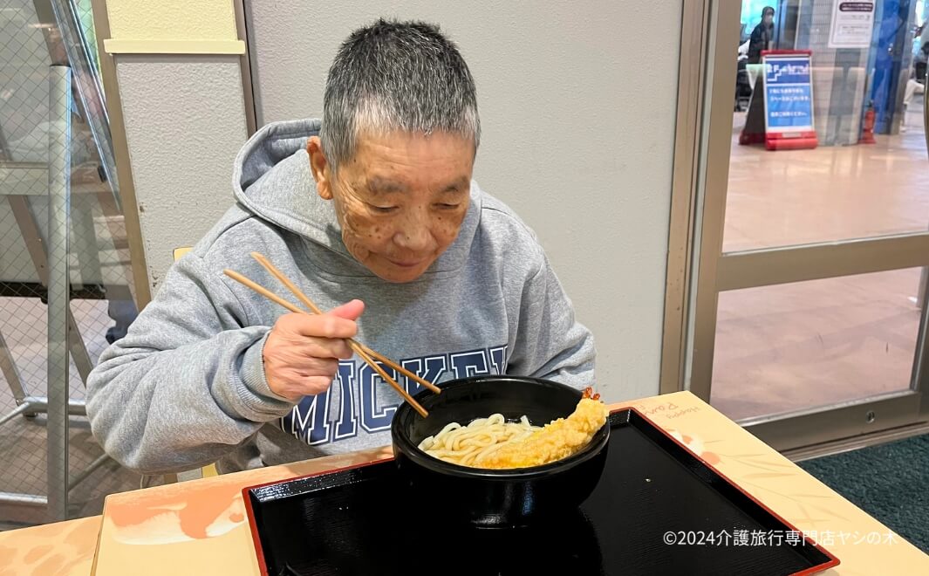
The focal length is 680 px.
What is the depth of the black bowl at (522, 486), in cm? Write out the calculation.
Opposite edges: (392, 449), (608, 449)
Real size ~ 23.6 cm
Size in pixels = 608 - 392 = 216 px
Depth = focal length * real size / size in pixels = 680 * 23.6 / 216 = 74.3 cm
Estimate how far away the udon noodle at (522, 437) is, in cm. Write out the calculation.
Opposite edges: (424, 453), (608, 407)
Real size ~ 23.9 cm
Size in pixels = sqrt((608 - 424)**2 + (453 - 407)**2) = 190 px
Depth = focal length * real size / size in pixels = 680 * 23.9 / 190 = 85.5 cm
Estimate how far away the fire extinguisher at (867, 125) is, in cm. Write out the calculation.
Opposite edges: (872, 102), (864, 143)
Real size ~ 16.2 cm
Size in pixels = sqrt((872 - 864)**2 + (143 - 102)**2) = 42 px
Depth = focal length * real size / size in pixels = 680 * 16.2 / 42 = 262.3 cm
